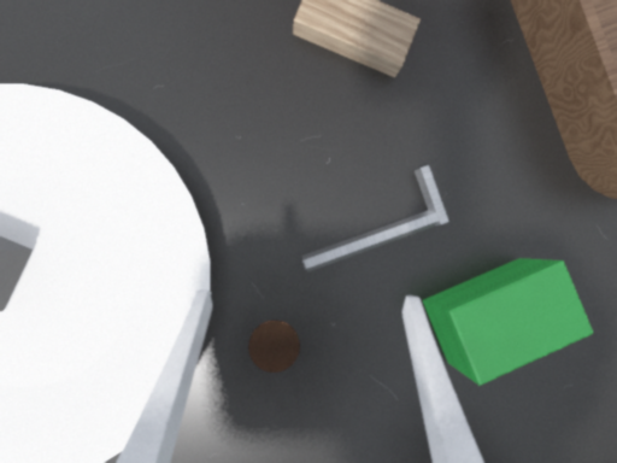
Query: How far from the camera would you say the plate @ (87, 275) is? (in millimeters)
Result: 177 millimeters.
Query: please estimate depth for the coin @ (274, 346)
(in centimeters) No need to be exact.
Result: 18 centimeters.
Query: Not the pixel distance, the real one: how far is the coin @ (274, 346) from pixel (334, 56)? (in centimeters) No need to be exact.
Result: 14 centimeters.
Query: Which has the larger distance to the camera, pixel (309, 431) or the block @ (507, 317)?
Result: Pixel (309, 431).
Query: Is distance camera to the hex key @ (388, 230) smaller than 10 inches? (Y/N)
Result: Y.
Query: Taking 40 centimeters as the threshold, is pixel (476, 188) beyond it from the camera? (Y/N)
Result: N.
